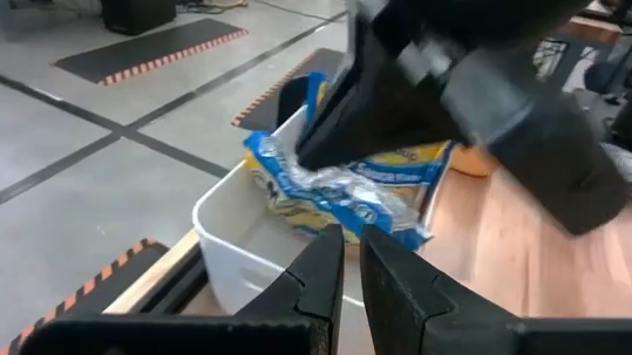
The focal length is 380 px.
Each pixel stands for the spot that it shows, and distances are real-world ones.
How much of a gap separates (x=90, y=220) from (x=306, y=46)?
229.0 centimetres

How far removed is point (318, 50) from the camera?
3.133 metres

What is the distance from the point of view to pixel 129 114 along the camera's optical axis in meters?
2.044

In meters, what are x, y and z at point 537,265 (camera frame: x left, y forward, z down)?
(-0.200, 0.338, 0.079)

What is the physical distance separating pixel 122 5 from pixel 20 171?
5.811 ft

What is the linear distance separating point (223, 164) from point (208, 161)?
0.254ft

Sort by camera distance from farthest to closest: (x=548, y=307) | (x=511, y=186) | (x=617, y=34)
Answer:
(x=617, y=34), (x=511, y=186), (x=548, y=307)

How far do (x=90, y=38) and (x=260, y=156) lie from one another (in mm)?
3166

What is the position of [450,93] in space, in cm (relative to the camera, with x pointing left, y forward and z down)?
(-3.5, 9.8, -2.2)

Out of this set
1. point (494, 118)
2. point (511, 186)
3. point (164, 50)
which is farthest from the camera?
point (164, 50)

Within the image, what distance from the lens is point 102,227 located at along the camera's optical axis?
140.6cm

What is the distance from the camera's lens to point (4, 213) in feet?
4.603

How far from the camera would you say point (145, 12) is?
2971mm

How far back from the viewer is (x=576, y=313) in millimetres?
301

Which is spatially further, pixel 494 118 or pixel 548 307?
pixel 548 307

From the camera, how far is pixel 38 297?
1161 mm

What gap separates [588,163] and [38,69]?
2919mm

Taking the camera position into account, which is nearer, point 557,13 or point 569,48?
point 557,13

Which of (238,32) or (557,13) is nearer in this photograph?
(557,13)

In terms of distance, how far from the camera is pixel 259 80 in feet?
8.386

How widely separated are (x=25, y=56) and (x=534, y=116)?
3.133m

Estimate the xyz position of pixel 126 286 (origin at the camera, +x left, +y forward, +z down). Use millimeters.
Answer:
(609, 1218, 349)

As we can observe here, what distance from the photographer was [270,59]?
287.8cm
